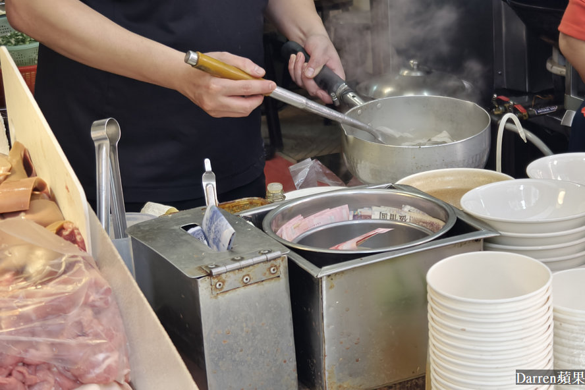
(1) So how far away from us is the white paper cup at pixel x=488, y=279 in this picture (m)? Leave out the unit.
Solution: 1.168
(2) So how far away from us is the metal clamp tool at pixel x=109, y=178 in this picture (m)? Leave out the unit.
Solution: 1.294
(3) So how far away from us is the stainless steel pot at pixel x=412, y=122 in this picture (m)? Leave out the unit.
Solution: 1.782
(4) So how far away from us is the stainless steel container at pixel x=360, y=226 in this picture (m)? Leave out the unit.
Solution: 1.368
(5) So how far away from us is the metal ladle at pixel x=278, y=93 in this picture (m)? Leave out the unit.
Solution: 1.502
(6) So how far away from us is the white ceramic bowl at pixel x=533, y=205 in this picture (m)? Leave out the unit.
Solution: 1.408
